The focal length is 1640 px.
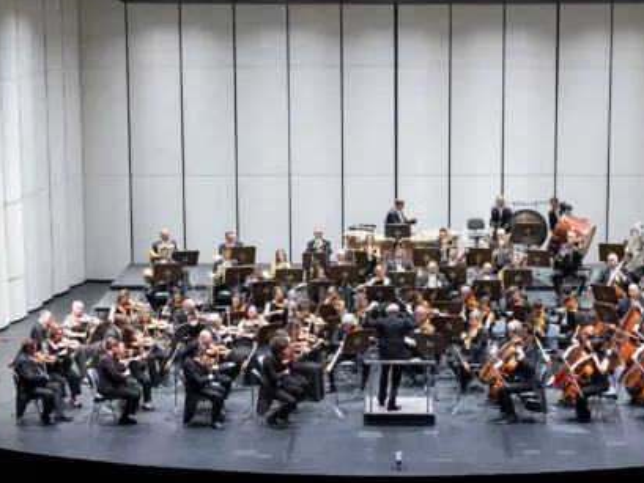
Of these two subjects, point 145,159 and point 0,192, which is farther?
point 145,159

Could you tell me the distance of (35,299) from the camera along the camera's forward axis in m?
25.3

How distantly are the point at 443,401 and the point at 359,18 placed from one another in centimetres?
1066

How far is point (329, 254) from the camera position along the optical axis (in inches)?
916

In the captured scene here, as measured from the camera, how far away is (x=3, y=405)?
62.6ft

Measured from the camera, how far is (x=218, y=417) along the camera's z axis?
17971 mm

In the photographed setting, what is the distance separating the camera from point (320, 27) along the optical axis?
28.0 m

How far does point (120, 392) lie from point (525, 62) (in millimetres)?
12519

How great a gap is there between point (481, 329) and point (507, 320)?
1543 mm

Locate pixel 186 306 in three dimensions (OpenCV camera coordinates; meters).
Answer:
(-1.57, 0.75, 19.04)

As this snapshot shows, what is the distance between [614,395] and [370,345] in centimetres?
281

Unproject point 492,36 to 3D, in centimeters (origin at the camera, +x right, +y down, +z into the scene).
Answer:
(291, -351, 2799)

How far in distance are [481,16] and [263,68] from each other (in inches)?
150

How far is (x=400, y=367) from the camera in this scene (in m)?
18.4

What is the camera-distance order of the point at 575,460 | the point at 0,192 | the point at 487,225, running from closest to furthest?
the point at 575,460 < the point at 0,192 < the point at 487,225

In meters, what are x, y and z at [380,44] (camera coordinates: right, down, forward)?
(1.00, -3.37, 28.07)

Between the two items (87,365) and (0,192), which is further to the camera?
(0,192)

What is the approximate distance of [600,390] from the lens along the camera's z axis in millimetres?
17957

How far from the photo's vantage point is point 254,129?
28209 millimetres

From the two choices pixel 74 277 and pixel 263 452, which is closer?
pixel 263 452

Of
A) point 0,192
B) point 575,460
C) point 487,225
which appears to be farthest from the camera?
point 487,225

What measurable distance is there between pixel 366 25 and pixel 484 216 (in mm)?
3855

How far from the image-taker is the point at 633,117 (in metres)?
27.9
